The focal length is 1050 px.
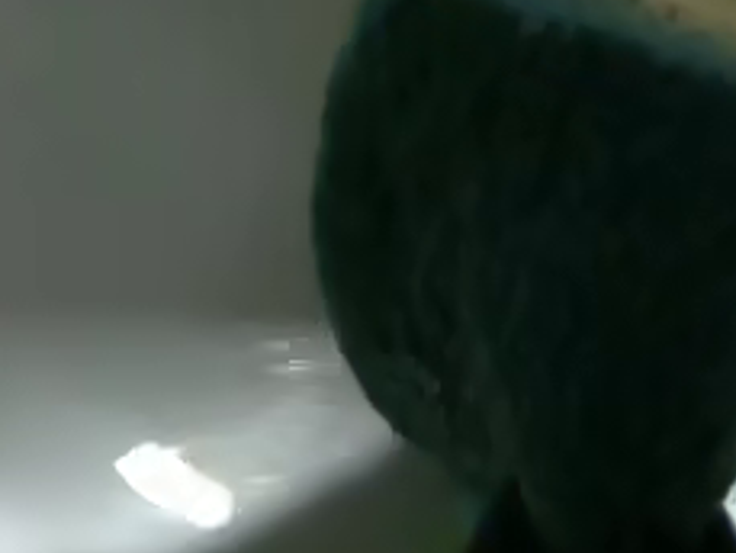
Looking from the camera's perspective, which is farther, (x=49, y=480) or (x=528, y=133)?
(x=49, y=480)

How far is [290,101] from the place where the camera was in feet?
0.340

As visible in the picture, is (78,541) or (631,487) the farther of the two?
(78,541)

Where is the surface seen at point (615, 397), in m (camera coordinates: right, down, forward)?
(0.019, 0.009, 0.080)

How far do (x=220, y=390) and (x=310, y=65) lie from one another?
3.5 centimetres

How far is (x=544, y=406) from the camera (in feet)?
0.268

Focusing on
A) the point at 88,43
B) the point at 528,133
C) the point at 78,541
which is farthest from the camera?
the point at 78,541

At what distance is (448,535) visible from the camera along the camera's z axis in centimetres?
12.7

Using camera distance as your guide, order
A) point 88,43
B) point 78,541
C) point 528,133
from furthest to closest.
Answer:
point 78,541 → point 88,43 → point 528,133

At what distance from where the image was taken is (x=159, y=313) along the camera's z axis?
110mm

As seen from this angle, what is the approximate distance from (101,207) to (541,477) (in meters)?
0.049

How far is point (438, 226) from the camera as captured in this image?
0.087m

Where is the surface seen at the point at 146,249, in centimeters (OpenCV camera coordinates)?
(-2.0, -0.3, 10.7)

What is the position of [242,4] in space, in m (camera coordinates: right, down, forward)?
(-0.011, -0.025, 0.100)

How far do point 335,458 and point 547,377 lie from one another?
0.044 meters

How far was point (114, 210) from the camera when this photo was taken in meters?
0.105

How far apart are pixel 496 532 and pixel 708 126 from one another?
3.5 cm

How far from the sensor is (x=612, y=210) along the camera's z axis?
77 mm

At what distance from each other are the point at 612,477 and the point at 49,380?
0.058 m

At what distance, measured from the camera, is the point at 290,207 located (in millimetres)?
108

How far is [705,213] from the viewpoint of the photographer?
0.245ft

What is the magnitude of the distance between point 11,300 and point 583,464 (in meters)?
0.057
